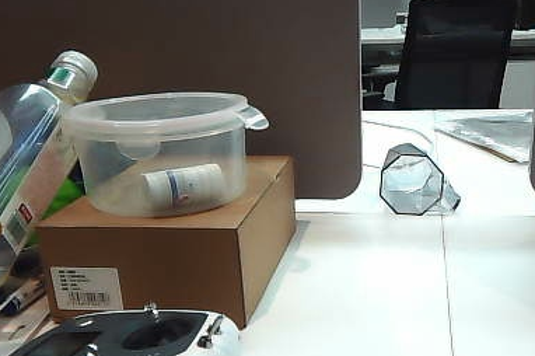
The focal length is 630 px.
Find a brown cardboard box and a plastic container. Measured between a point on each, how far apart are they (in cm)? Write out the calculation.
Brown cardboard box: pixel (214, 258), depth ≈ 52.1 cm
Plastic container: pixel (158, 153), depth ≈ 53.3 cm
Gap in the image plane ≈ 10.0 cm
Depth gap = 53.3 - 52.1 = 1.2 cm
Total distance = √(gap in the image plane² + depth gap²) = √(10.0² + 1.2²) = 10.1 cm
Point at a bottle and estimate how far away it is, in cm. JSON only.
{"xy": [3, 178], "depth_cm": 54.7}
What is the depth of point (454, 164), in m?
1.016
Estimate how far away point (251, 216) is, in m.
0.555
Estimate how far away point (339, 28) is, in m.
0.709
